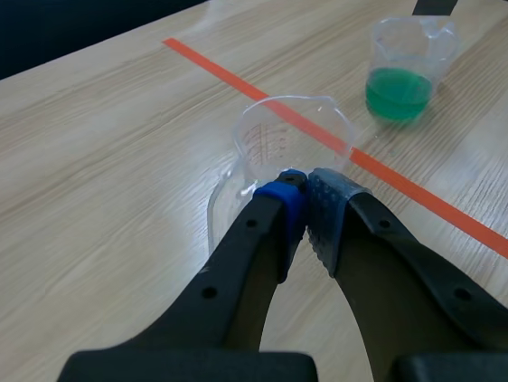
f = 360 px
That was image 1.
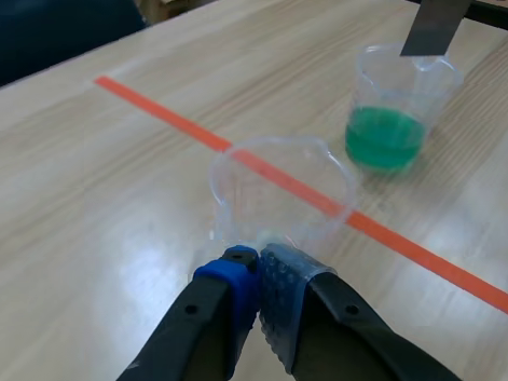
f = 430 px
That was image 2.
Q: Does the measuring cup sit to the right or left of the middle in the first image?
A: right
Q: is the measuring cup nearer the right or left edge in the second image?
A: right
